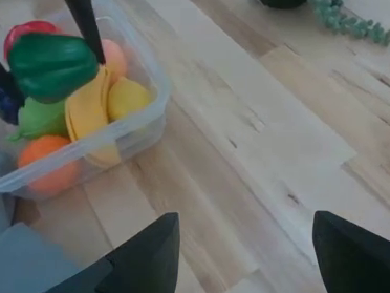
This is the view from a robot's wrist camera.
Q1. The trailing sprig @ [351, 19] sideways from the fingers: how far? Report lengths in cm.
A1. right by 13.8 centimetres

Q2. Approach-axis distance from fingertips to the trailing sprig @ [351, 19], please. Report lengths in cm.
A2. about 30.8 centimetres

